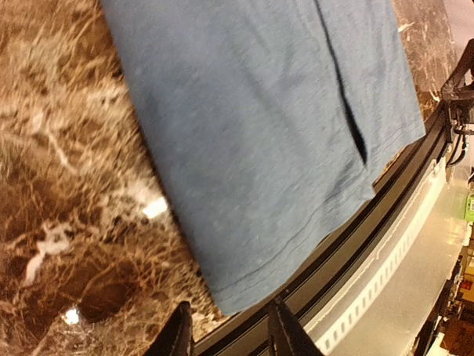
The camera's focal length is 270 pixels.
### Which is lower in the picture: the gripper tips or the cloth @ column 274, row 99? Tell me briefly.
In the picture, the gripper tips appear lower than the cloth @ column 274, row 99.

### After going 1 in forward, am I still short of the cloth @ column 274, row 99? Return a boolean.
True

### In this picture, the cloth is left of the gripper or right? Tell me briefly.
Right, judging by the image.

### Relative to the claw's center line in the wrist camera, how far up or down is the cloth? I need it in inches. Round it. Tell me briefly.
Looks like 3 in up.

